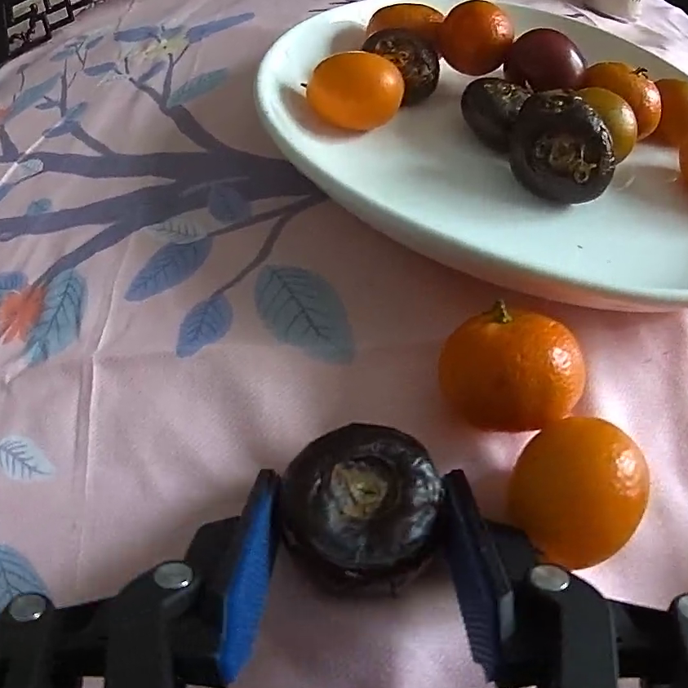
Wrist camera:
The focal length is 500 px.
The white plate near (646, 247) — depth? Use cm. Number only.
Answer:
16.9
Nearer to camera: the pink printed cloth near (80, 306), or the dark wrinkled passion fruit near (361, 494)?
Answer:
dark wrinkled passion fruit
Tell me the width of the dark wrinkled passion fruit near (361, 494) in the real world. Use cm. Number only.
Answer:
3.4
